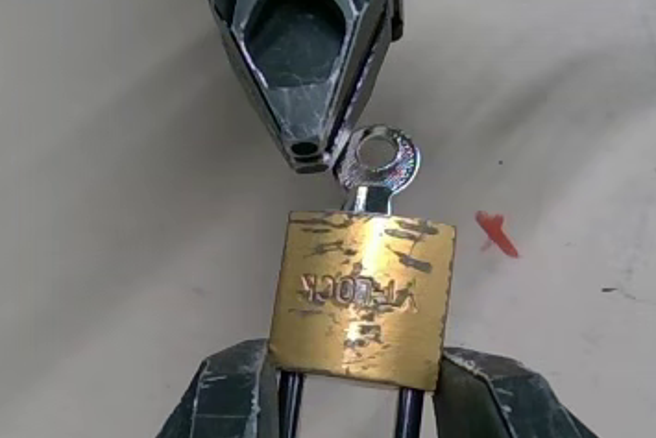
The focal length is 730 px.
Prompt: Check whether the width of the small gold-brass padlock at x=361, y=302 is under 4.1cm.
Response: yes

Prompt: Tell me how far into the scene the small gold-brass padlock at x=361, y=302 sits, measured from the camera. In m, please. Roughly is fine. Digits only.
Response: 0.10

